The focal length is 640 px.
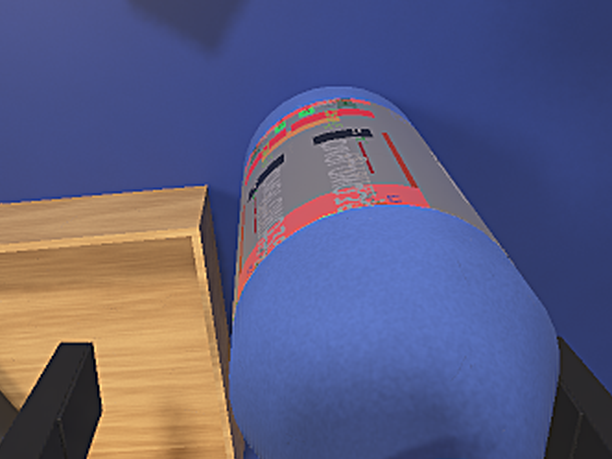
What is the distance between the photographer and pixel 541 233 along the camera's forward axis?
21.7cm

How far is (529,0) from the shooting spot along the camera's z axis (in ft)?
0.607

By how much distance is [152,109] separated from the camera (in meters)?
0.191

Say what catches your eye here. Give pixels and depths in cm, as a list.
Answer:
- bottle [391,356]: 8.9 cm
- tray [13,343]: 22.0 cm

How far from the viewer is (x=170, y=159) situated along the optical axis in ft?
0.649

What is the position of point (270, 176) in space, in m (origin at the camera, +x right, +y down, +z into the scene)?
(-0.008, -0.012, 0.148)

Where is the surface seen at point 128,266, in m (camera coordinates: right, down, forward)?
(-0.059, 0.012, 0.210)

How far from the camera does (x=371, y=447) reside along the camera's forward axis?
84 mm

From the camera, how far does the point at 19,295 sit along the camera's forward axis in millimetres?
212

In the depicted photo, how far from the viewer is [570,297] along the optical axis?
9.02 inches

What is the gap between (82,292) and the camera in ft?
0.698
